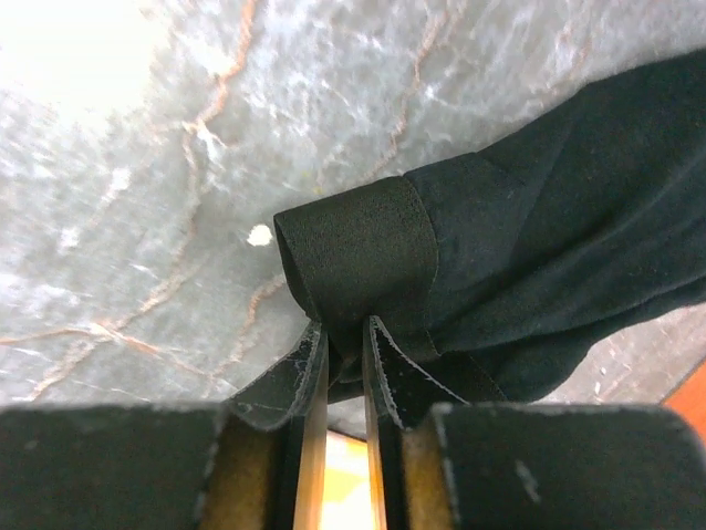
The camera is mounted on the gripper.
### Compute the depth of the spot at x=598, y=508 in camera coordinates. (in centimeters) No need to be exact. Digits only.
3

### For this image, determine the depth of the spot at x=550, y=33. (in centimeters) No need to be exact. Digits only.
13

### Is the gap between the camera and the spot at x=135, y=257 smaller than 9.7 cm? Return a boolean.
false

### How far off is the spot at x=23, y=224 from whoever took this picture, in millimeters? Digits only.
110

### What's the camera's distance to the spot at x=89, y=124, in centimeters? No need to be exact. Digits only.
10

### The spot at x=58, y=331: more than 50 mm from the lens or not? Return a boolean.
true

